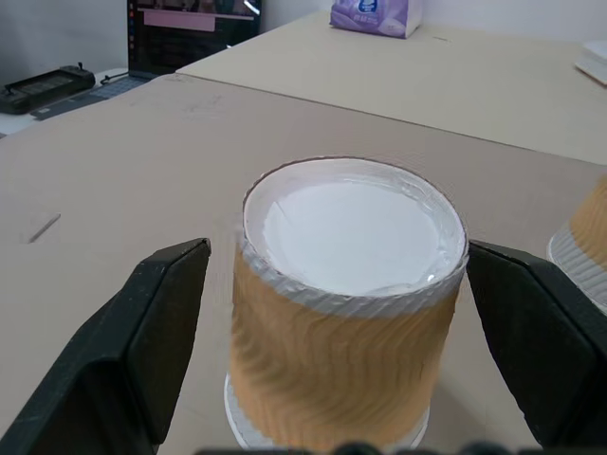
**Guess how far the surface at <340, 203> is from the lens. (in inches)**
The camera is 4.0in from the surface at <340, 203>.

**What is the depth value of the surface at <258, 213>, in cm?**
Approximately 9.4cm.

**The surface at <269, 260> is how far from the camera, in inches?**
Its depth is about 3.2in.

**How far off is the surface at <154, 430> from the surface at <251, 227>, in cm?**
4.5cm

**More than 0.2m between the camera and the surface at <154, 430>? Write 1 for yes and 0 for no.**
0

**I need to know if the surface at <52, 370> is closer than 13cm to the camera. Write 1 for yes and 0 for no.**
1

